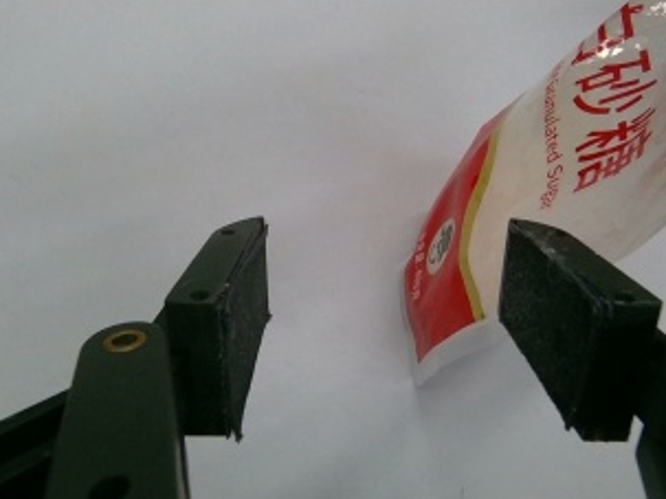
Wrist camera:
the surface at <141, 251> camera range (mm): 189
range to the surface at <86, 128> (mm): 208
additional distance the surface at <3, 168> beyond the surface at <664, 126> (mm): 83
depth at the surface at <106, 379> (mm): 65
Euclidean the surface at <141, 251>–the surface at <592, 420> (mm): 165
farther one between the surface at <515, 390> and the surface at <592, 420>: surface at <515, 390>
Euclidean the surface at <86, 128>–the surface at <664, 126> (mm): 211
